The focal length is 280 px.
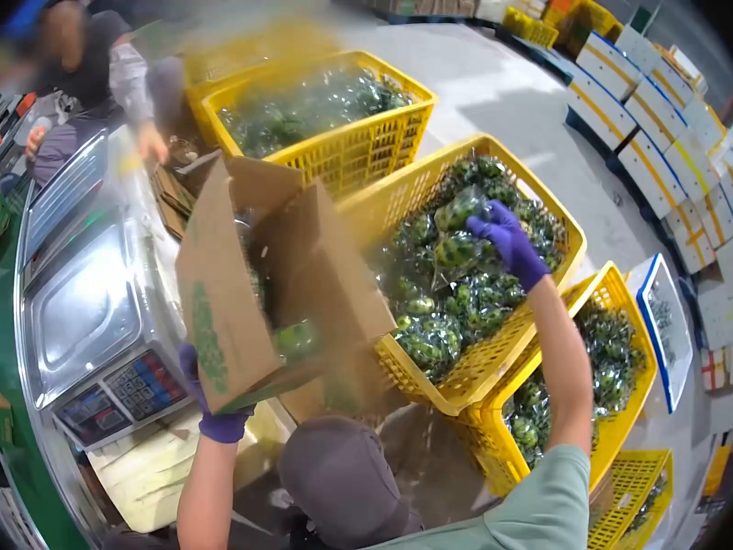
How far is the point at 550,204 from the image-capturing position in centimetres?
61.9

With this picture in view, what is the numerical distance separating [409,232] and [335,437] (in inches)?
21.72

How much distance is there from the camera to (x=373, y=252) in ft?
2.33

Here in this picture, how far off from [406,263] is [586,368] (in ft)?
1.65

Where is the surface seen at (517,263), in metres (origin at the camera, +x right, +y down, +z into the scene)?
(0.218, -0.017, 0.365)

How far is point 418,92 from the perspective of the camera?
72.6 cm

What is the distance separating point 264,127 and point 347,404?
2.393ft

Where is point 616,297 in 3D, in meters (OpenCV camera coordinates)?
(0.751, 0.061, 0.591)

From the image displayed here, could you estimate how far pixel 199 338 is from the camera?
0.24 metres

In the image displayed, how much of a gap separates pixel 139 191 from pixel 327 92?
558mm

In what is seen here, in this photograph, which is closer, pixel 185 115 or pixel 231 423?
pixel 231 423

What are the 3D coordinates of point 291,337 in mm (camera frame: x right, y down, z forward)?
(-75, 63, 272)

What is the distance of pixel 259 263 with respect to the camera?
0.38 meters

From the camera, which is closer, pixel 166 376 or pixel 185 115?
pixel 166 376

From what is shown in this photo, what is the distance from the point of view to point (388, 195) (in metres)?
0.58

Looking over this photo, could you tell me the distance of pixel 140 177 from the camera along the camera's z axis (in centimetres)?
47.5

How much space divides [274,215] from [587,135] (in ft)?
7.21

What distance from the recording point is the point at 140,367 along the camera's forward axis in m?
0.27

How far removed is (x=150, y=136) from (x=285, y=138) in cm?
42.4

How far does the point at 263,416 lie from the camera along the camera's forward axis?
41.6 centimetres
